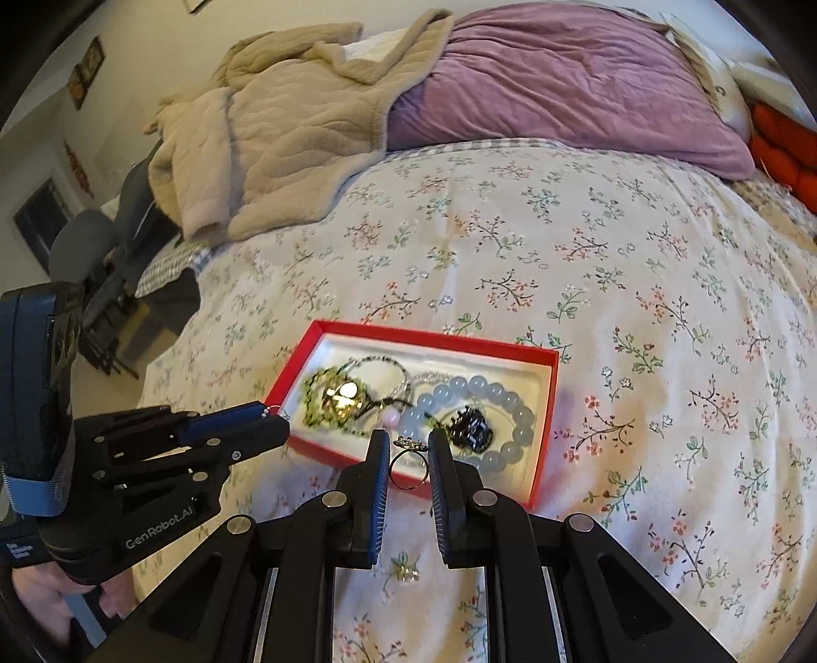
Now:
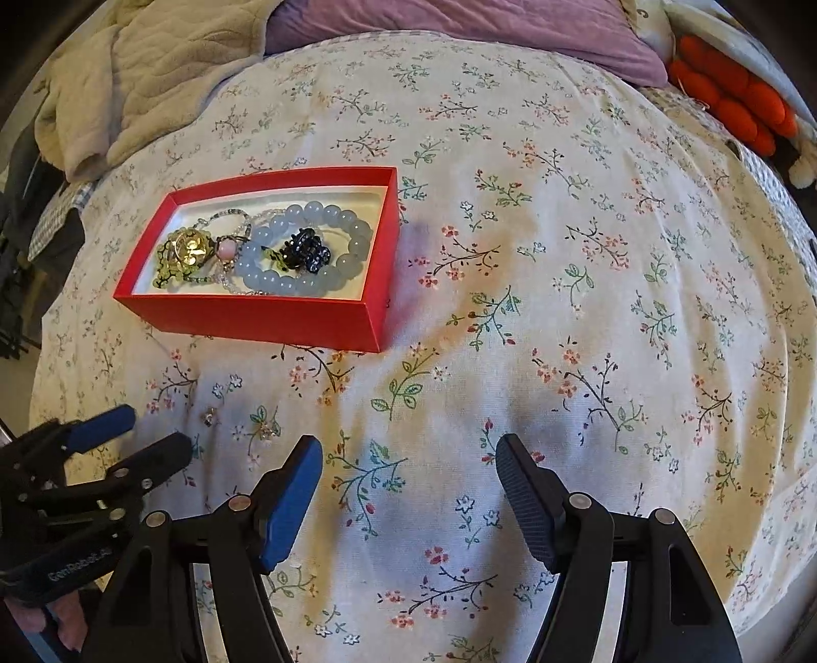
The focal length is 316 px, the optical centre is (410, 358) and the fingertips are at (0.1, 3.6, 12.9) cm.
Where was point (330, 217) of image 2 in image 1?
[494, 395]
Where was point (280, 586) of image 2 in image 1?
out of view
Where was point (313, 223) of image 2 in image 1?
[476, 397]
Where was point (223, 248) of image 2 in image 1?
[388, 417]
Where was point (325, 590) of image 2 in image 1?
out of view
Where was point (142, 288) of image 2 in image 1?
[287, 414]
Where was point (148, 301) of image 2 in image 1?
[300, 443]
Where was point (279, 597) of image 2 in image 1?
out of view
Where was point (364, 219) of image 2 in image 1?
[528, 404]
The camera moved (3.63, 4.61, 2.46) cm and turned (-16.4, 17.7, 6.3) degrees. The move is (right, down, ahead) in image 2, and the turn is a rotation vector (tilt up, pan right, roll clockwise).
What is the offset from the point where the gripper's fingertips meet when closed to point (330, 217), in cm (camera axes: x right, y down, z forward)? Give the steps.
Match in image 1: (494, 395)
Lens distortion: too large to triangulate
Estimated depth: about 16.0 cm
Right of the camera: about -4.5 cm
Down from the camera: about -7.9 cm
From the fingertips = (right, down, depth) - fingertips = (-4.5, -7.9, 16.0) - (0.1, 3.6, 12.9) = (-4.6, -11.5, 3.1) cm
If I closed now, would that point be between the fingertips? no
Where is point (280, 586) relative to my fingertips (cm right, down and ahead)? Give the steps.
Match in image 1: out of view, so can't triangulate
Estimated depth: about 12.7 cm
Right of the camera: about -7.1 cm
Down from the camera: about 12.4 cm
From the fingertips = (right, down, depth) - fingertips = (-7.1, 12.4, 12.7) - (0.1, 3.6, 12.9) = (-7.2, 8.8, -0.2) cm
If I closed now, would that point be between the fingertips? no
